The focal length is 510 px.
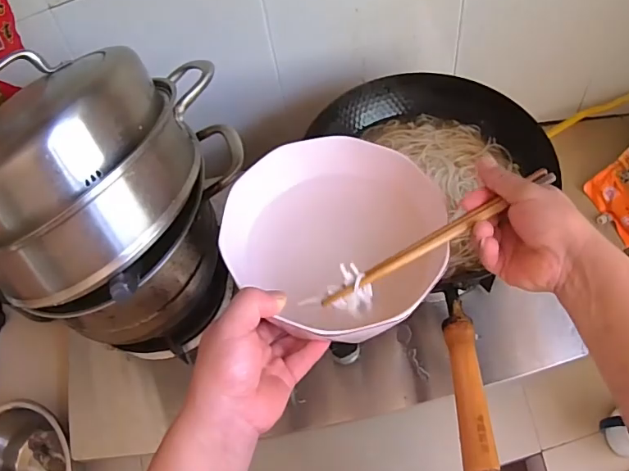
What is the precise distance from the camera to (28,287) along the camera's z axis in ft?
1.441

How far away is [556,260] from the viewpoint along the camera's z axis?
369mm

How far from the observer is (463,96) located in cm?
66.3

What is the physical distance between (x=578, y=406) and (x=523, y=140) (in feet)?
1.335

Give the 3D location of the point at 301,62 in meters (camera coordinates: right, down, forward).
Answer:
(-0.024, -0.269, 0.751)

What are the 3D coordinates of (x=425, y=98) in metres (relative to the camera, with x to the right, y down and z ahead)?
(0.156, -0.197, 0.692)

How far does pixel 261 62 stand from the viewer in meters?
0.738

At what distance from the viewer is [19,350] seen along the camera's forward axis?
82.6 cm

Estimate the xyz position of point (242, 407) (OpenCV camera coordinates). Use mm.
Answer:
(-55, 127, 356)

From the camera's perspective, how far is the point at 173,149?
0.475 metres

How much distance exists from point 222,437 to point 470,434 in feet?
0.706

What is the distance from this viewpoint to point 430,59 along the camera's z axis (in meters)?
0.778

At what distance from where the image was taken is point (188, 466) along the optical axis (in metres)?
0.329

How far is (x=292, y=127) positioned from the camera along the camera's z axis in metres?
0.853
